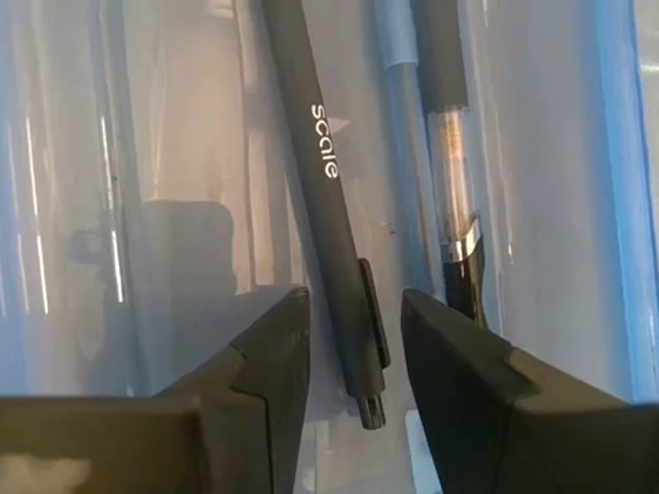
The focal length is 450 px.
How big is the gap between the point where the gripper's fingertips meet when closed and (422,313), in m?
0.022

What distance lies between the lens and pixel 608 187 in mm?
150

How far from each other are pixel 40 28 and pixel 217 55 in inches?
1.54

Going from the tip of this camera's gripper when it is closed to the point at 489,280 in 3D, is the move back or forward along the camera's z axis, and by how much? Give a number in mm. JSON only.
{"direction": "forward", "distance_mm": 27}

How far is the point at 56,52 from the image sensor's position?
0.097 meters

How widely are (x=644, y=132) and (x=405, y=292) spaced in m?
0.112

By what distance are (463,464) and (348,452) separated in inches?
2.15

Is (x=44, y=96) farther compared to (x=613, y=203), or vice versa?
(x=613, y=203)

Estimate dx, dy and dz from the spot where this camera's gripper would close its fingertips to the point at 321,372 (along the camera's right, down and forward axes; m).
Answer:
(-0.008, 0.015, 0.010)

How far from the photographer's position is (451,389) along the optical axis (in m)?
0.078

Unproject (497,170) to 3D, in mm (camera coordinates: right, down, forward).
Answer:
(51, -23, 138)

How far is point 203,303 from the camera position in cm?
10.7

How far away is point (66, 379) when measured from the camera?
0.098 m

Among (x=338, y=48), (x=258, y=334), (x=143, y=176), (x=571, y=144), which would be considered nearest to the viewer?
(x=258, y=334)

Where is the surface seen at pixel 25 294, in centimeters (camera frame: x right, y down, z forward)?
(-6.7, 1.0, 9.5)

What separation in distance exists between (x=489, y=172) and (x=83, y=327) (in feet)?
0.388

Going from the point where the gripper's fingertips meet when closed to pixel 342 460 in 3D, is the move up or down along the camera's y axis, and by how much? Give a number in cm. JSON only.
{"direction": "down", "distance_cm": 4.0}

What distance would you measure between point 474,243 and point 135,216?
0.093m

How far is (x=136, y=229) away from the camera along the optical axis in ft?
0.333

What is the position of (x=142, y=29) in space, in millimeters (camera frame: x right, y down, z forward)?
(-45, -53, 105)

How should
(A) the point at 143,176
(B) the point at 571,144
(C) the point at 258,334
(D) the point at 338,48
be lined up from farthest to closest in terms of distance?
(B) the point at 571,144
(D) the point at 338,48
(A) the point at 143,176
(C) the point at 258,334

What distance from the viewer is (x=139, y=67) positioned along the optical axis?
0.104m

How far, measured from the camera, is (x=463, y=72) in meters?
0.131

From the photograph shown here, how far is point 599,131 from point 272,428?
14.3 centimetres

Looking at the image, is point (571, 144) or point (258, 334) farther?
point (571, 144)

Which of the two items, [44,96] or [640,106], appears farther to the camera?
[640,106]

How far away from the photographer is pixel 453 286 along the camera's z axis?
0.132 metres
